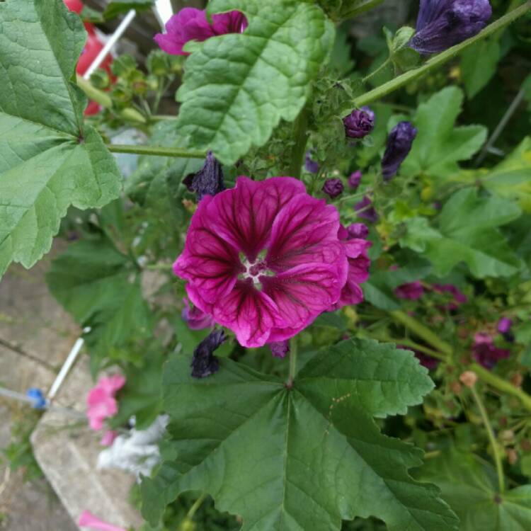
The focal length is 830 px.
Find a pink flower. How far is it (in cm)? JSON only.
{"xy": [268, 259], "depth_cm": 28.9}
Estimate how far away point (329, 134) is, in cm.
26.1
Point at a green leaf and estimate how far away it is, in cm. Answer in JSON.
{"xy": [100, 294], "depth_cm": 42.3}
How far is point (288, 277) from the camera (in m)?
0.278
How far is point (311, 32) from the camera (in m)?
0.227
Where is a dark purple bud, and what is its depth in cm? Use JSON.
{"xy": [397, 149], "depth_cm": 31.4}
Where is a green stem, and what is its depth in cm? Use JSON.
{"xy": [490, 438], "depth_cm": 38.1}
